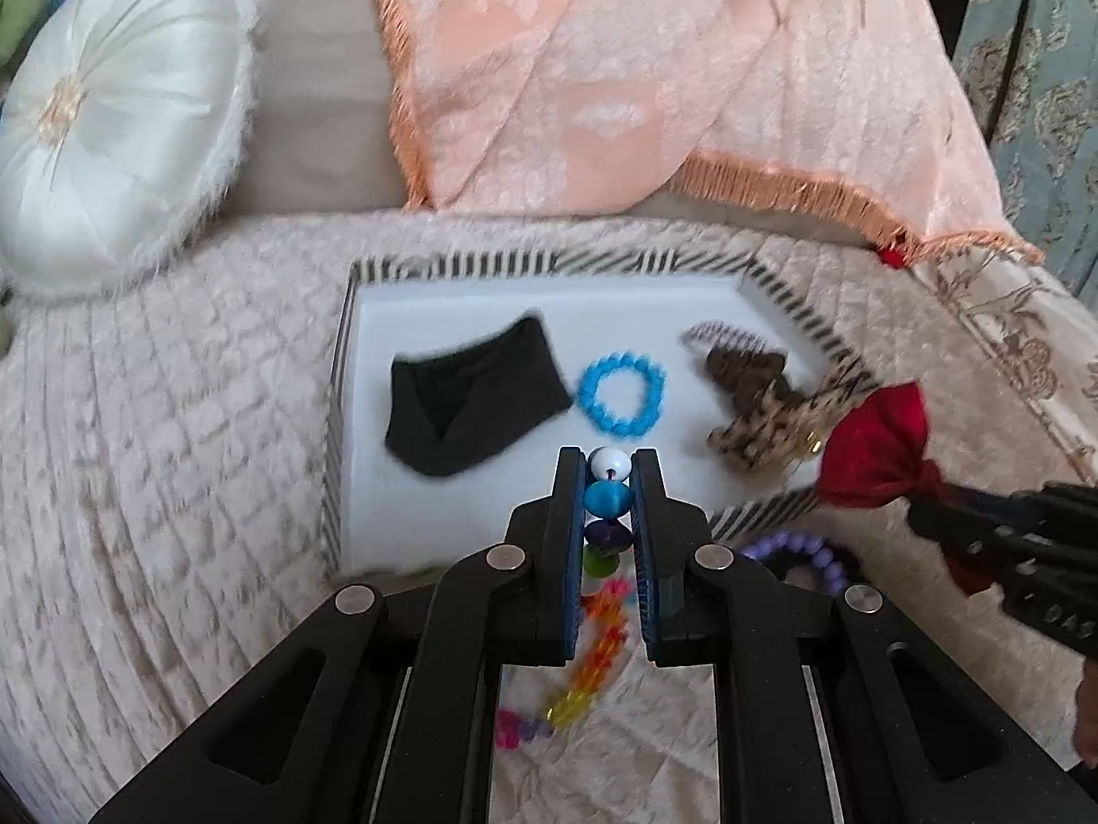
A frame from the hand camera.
### Width of the black scrunchie greater than 9.8 cm?
No.

### How far from the camera would you say the black scrunchie is? Report lengths in centimeters.
20.9 cm.

### depth of the striped tray
Report lengths in centimeters.
20.2 cm.

